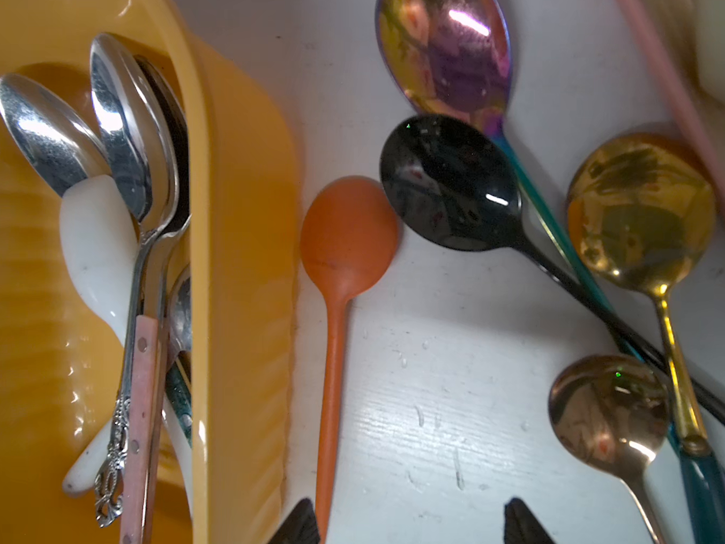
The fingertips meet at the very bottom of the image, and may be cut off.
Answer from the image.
side offset from the fingertips to the orange spoon at 346,231 (cm) ... left: 2.3
end effector to the orange spoon at 346,231 axial (cm) ... 7.4
Image-frame vertical shift to point the fingers at the orange spoon at 346,231 ... up
